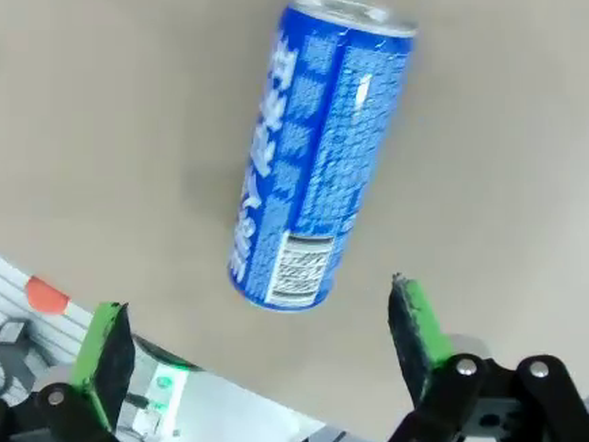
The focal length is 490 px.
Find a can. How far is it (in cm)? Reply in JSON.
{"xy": [321, 153], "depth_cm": 17.9}
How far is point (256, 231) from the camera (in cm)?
20.2
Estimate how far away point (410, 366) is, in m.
0.113
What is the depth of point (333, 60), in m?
0.163
